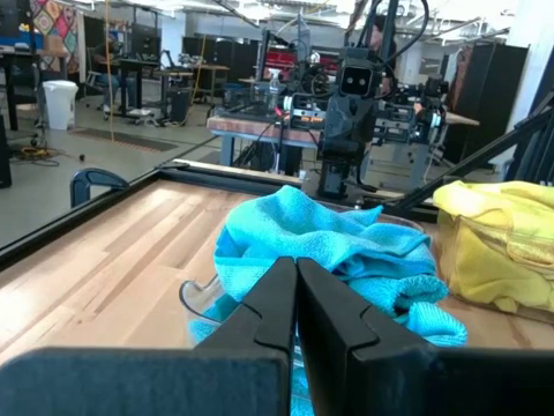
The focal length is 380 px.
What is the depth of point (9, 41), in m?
3.537
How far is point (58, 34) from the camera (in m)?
3.979
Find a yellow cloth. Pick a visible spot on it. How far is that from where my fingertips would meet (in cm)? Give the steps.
Where the fingertips would meet: at (299, 277), depth ~ 11.0 cm
Yellow cloth: at (519, 249), depth ~ 42.3 cm
Forward = object depth - fingertip depth = 42.3 - 11.0 = 31.3 cm
Right of the fingertips ~ 28.1 cm
Down from the fingertips ~ 2.4 cm
Total distance = sqrt(forward**2 + right**2 + down**2) = sqrt(31.3**2 + 28.1**2 + 2.4**2) = 42.1 cm
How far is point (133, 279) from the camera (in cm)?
43.3
